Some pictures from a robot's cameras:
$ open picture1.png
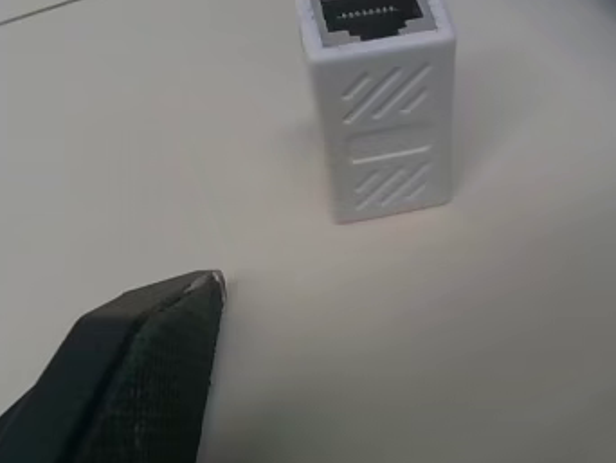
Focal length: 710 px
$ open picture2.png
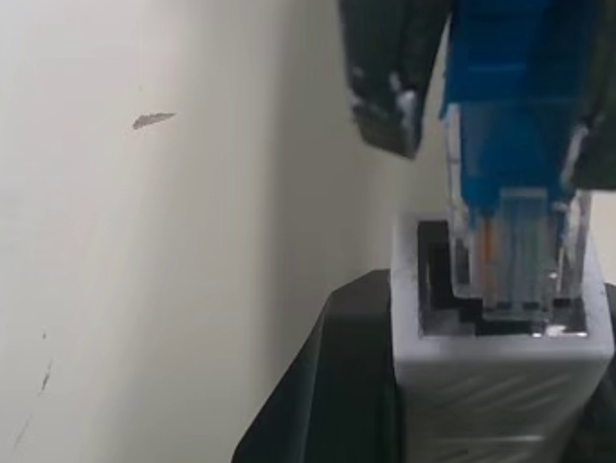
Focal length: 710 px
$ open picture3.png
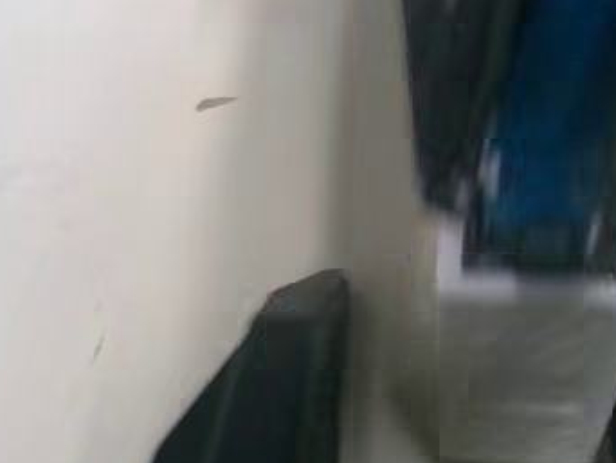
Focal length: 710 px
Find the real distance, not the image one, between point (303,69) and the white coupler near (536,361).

3.0 inches

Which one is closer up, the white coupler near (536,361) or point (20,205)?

The white coupler near (536,361)

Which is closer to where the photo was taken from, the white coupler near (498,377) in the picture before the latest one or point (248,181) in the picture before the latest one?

The white coupler near (498,377) in the picture before the latest one

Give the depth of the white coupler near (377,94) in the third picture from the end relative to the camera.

3.8 inches

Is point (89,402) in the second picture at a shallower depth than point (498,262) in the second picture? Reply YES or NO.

NO

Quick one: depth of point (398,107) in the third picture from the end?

3.9 inches

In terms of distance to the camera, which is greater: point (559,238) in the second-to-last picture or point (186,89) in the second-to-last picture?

Point (186,89) in the second-to-last picture

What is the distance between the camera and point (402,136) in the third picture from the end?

4.0 inches

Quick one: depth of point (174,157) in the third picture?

4.8 inches

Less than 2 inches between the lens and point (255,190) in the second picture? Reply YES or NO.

NO

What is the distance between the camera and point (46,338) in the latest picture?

4.2 inches

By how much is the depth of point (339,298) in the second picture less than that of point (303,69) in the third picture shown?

2.0 inches

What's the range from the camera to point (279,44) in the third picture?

5.3 inches

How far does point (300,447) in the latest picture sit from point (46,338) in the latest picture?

2.1 inches

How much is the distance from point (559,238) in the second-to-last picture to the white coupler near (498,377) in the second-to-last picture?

0.6 inches

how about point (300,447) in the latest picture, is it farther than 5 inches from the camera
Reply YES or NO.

NO

